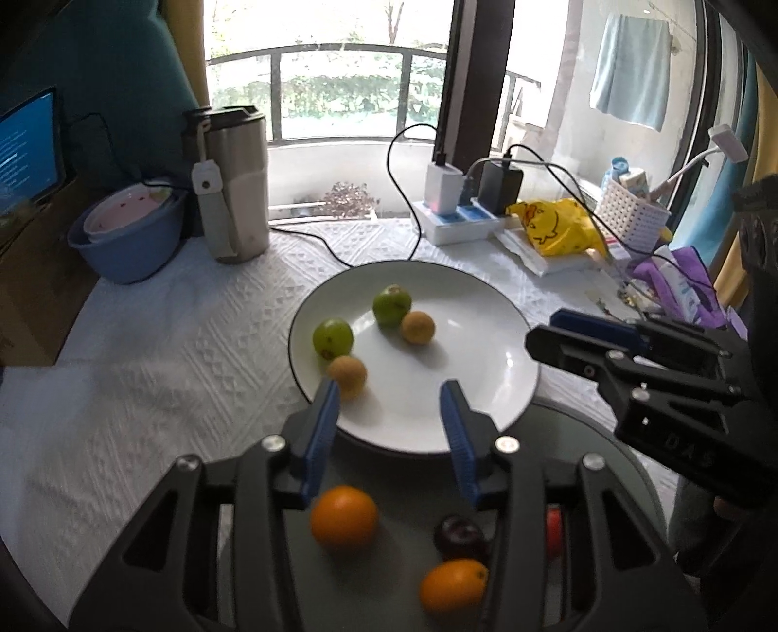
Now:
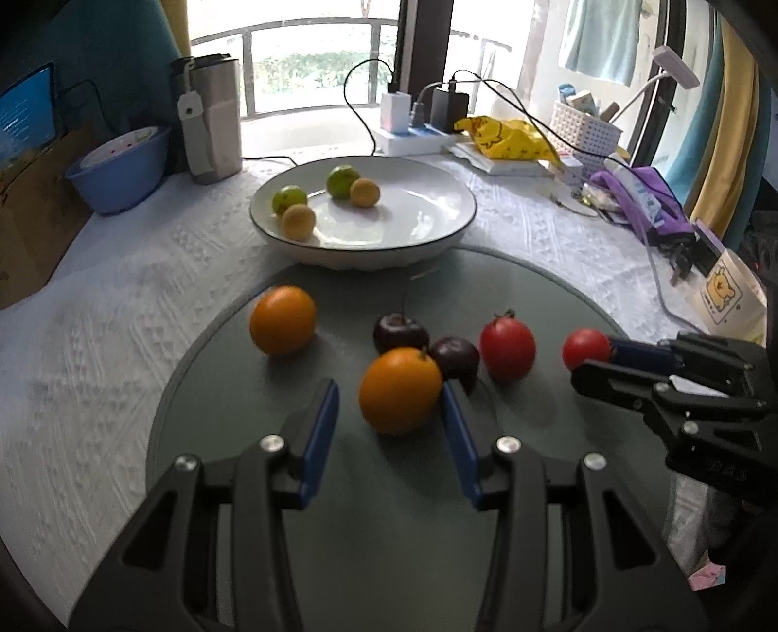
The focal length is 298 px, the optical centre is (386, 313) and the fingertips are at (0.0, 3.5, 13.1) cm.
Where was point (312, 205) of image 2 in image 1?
[359, 345]
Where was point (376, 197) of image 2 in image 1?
[430, 334]
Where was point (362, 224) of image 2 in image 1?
[417, 374]
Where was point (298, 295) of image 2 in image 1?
[359, 500]
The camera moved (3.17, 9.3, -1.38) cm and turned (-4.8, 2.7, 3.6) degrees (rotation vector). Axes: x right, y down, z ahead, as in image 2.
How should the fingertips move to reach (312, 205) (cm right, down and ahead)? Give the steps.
Same point in image 1: (359, 345)
Lens distortion: small
With the camera's turn undone = (359, 345) rotated by (4.8, -2.7, -3.6) degrees = (346, 322)
Shift in y = 322 - 205 = 117 px
Pixels from centre = 322 - 313 = 9 px
Depth = (focal length * move down - pixels from centre * move ahead) / shift = (298 * 9.3 - 9 * (-1.38)) / 117 = (2771.4 - (-12.42)) / 117 = 2783.82 / 117 = 23.8 cm
Right of the camera ≈ -6.3 cm
Down from the camera ≈ -9.2 cm
From the fingertips = (right, down, depth) - fingertips = (-6.3, -9.2, 23.8) - (0.0, 3.5, 13.1) = (-6.3, -12.7, 10.7) cm
Between the fingers? no
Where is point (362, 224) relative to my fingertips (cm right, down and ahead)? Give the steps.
Same point in image 1: (417, 374)
Lens distortion: small
With the camera's turn undone = (417, 374) rotated by (4.8, -2.7, -3.6) degrees = (405, 347)
Shift in y = 347 - 224 = 123 px
Pixels from centre = 347 - 313 = 34 px
Depth = (focal length * move down - pixels from centre * move ahead) / shift = (298 * 9.3 - 34 * (-1.38)) / 123 = (2771.4 - (-46.92)) / 123 = 2818.32 / 123 = 22.9 cm
Right of the camera ≈ -1.9 cm
Down from the camera ≈ -7.0 cm
From the fingertips = (right, down, depth) - fingertips = (-1.9, -7.0, 22.9) - (0.0, 3.5, 13.1) = (-1.9, -10.5, 9.8) cm
Between the fingers? no
